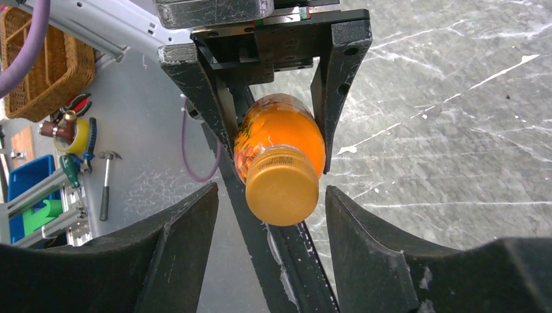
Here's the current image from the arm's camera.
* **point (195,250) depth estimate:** 4.3 inches.
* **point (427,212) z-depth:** 17.0 inches.
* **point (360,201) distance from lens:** 18.6 inches.
